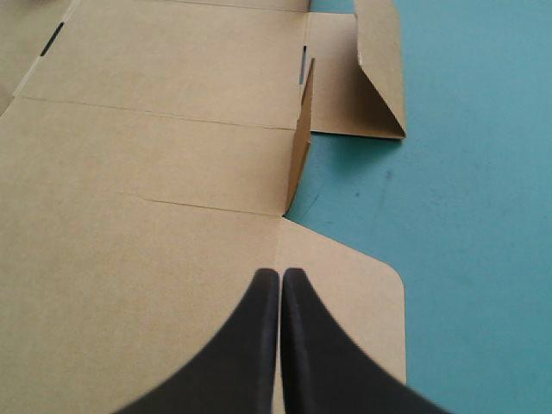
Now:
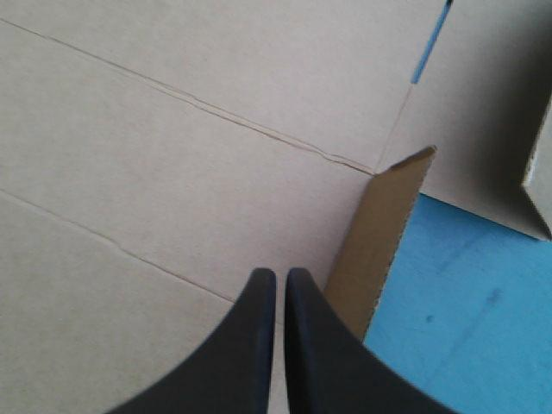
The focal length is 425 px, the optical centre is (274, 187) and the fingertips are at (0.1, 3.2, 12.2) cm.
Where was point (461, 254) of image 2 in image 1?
[360, 158]
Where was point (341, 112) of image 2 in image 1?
[266, 104]
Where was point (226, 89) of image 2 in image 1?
[191, 107]
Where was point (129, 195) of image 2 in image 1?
[143, 170]
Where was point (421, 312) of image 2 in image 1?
[350, 193]
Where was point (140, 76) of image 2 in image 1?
[133, 110]
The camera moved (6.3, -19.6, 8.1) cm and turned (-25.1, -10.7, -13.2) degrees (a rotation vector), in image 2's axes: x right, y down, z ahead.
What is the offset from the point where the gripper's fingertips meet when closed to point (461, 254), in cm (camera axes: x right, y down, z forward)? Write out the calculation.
Match in image 1: (360, 158)
Lens distortion: small
Without the rotation = (360, 158) rotated by (25.1, 10.7, 13.2) degrees = (495, -19)
Disparity in y = -19 - 254 = -273 px
Pixels from centre = -19 - 187 = -206 px
Depth = (focal length * move down - pixels from centre * move ahead) / disparity = (425 * (-19.6) - (-206) * 8.1) / (-273) = (-8330 - (-1668.6)) / (-273) = -6661.4 / (-273) = 24.4 cm
Right of the camera = (x - centre x) * depth / focal length = (461 - 274) * 24.4 / 425 = 10.7 cm
Down from the camera = (y - centre y) * depth / focal length = (254 - 187) * 24.4 / 425 = 3.8 cm
Offset = (right, down, depth) - fingertips = (10.7, 3.8, 24.4) - (0.1, 3.2, 12.2) = (10.6, 0.6, 12.2) cm
Between the fingers? no
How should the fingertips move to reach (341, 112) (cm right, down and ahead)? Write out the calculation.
Match in image 1: (266, 104)
Lens distortion: small
Without the rotation = (266, 104) rotated by (25.1, 10.7, 13.2) degrees = (403, -116)
Disparity in y = -116 - 112 = -228 px
Pixels from centre = -116 - 187 = -303 px
Depth = (focal length * move down - pixels from centre * move ahead) / disparity = (425 * (-19.6) - (-303) * 8.1) / (-228) = (-8330 - (-2454.3)) / (-228) = -5875.7 / (-228) = 25.8 cm
Right of the camera = (x - centre x) * depth / focal length = (341 - 274) * 25.8 / 425 = 4.1 cm
Down from the camera = (y - centre y) * depth / focal length = (112 - 187) * 25.8 / 425 = -4.6 cm
Offset = (right, down, depth) - fingertips = (4.1, -4.6, 25.8) - (0.1, 3.2, 12.2) = (4.0, -7.8, 13.6) cm
Between the fingers? no
